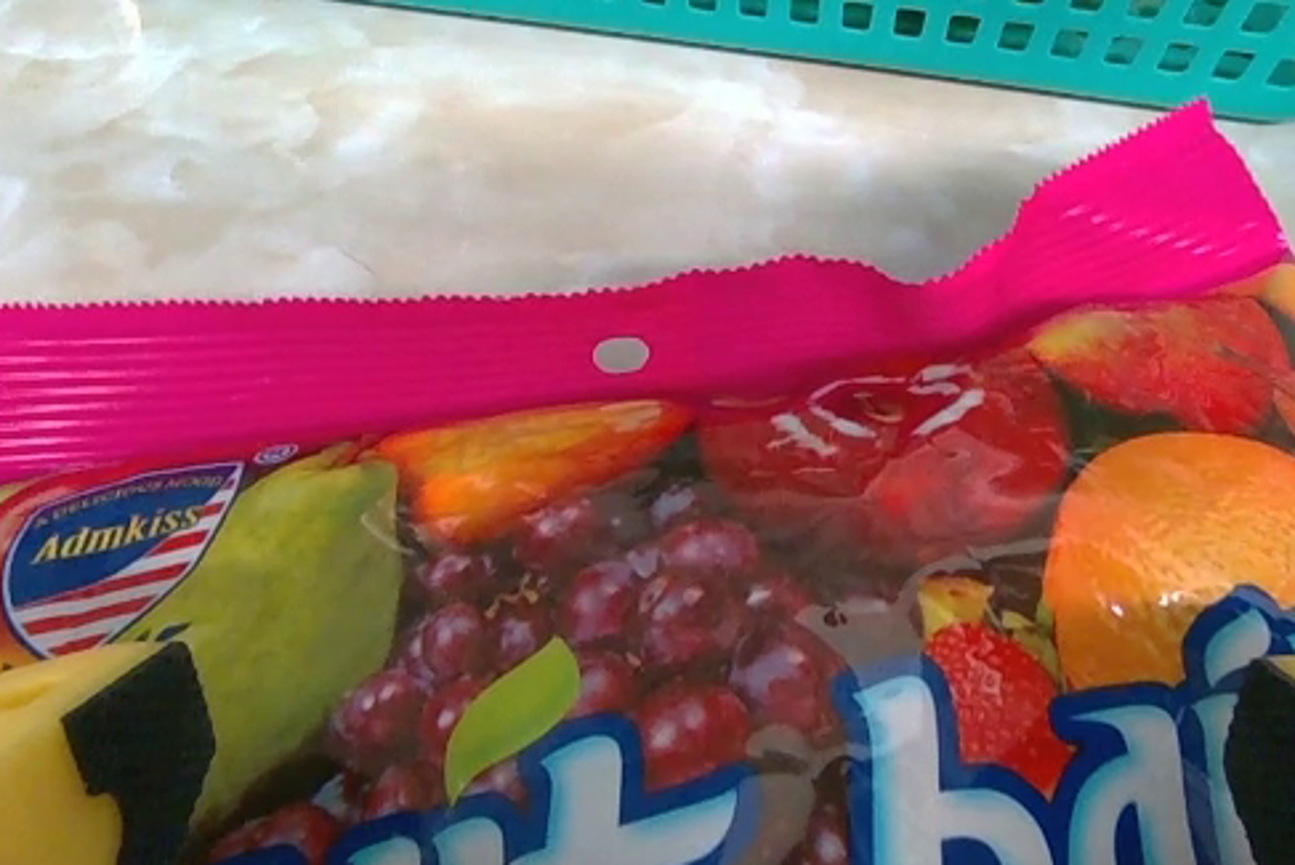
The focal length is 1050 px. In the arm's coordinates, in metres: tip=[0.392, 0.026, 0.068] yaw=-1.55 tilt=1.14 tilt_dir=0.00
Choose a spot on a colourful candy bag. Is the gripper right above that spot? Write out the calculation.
Colourful candy bag: pixel (934, 578)
Going straight down, the gripper lands at: (712, 743)
Gap right in the picture ≈ 0.023 m
Gap up in the picture ≈ 0.018 m
Picture right, in the arm's axes = (cos(yaw), sin(yaw)) = (cos(-1.55), sin(-1.55)) = (0.021, -1.000)
Picture up, in the arm's axes = (-sin(yaw), cos(yaw)) = (1.000, 0.021)
Move = gap right * picture right + gap up * picture up = 0.023 * (0.021, -1.000) + 0.018 * (1.000, 0.021) = (0.018, -0.023) m
Target = tip + move = (0.392, 0.026) + (0.018, -0.023) = (0.410, 0.003) m
Length of the move = sqrt(0.018^2 + (-0.023)^2) = 0.029 m
Lined up (within 0.02 m)? 0.029 >= 0.02, so no
